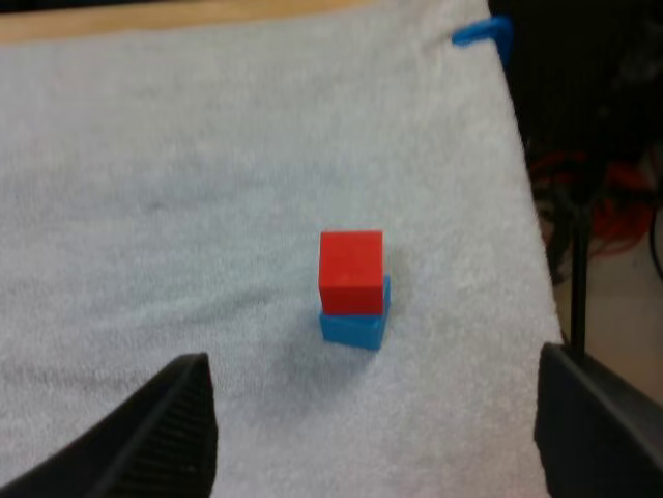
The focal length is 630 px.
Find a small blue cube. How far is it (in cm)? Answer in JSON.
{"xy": [363, 331], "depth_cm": 41.5}
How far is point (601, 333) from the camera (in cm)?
111.2
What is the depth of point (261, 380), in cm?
43.1
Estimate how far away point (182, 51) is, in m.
0.589
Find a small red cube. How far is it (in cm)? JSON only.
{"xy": [350, 254], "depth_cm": 39.0}
